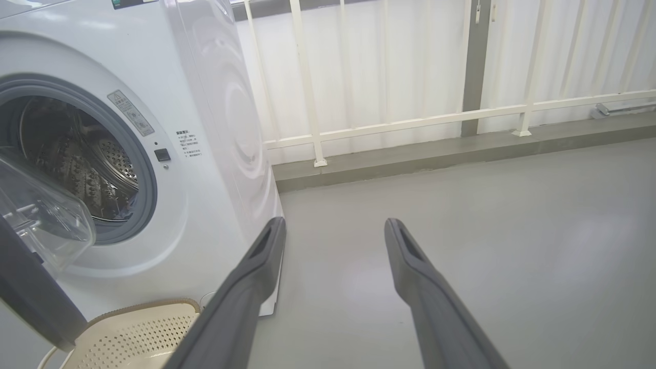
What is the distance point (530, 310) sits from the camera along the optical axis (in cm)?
56.0

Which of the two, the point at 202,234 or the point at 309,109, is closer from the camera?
the point at 202,234

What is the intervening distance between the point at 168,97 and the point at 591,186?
4.653ft

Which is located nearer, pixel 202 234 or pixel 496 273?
pixel 202 234

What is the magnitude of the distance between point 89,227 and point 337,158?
116.8cm

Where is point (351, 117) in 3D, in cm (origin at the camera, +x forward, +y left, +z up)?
(137.1, -13.8, 47.3)

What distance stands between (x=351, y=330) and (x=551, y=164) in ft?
4.167

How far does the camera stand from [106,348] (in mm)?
570

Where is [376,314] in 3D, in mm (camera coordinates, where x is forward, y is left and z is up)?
(621, -126, -274)

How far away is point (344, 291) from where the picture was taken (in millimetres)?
702

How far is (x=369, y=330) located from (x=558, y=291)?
1.540ft

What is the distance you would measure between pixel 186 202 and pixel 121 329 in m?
0.377

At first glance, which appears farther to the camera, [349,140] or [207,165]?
[349,140]

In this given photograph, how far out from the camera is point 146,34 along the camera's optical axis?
0.354m

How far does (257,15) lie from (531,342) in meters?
1.491

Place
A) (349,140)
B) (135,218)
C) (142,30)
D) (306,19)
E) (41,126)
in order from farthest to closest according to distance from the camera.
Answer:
(349,140) → (306,19) → (41,126) → (135,218) → (142,30)

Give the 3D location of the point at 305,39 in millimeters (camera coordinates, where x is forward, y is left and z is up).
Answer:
(1195, 98, 788)

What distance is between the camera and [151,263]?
1.800ft

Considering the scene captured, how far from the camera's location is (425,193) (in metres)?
1.111

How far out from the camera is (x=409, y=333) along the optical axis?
0.565 metres

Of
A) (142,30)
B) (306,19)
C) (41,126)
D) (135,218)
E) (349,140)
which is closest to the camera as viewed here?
(142,30)

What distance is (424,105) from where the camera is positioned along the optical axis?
1355 mm

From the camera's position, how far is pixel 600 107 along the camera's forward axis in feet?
4.406
